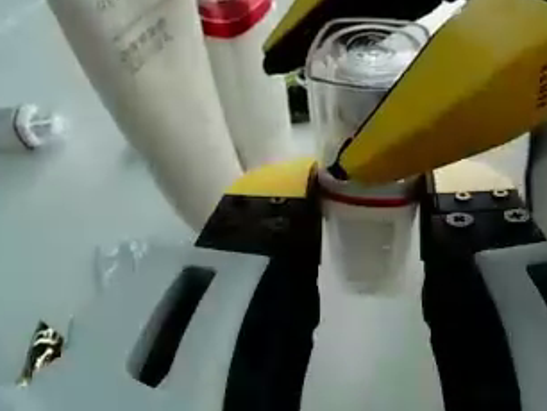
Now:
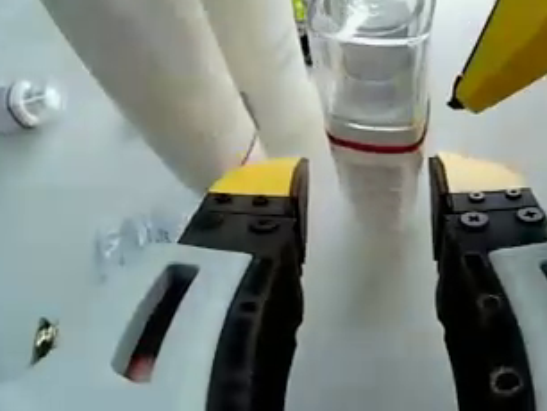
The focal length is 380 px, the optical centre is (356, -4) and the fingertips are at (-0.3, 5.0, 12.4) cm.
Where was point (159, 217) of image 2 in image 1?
[156, 242]
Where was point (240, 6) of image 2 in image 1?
[241, 83]
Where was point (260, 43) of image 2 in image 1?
[255, 114]
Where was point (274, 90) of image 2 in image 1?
[263, 151]
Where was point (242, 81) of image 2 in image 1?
[238, 142]
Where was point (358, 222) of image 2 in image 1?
[350, 282]
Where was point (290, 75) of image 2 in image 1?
[278, 141]
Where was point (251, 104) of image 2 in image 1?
[243, 160]
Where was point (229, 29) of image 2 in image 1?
[232, 102]
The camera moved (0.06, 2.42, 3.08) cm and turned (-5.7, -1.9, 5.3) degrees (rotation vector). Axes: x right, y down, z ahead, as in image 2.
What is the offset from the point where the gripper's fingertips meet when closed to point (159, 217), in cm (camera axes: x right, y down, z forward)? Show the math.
Same point in image 1: (156, 242)
Lens distortion: too large to triangulate
Depth ≈ 14.8 cm
Right of the camera ≈ -9.9 cm
Down from the camera ≈ 11.1 cm
From the fingertips = (right, down, depth) − fingertips = (-9.9, 11.1, 14.8) − (-0.3, 5.0, 12.4) = (-9.6, 6.1, 2.4) cm
Is that point where the fingertips would close? no
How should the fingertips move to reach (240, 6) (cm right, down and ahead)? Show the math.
Same point in image 1: (241, 83)
Lens distortion: too large to triangulate
Depth ≈ 13.6 cm
Right of the camera ≈ -4.3 cm
Down from the camera ≈ 0.4 cm
From the fingertips = (right, down, depth) − fingertips = (-4.3, 0.4, 13.6) − (-0.3, 5.0, 12.4) = (-4.0, -4.6, 1.2) cm
Is that point where the fingertips would close? no
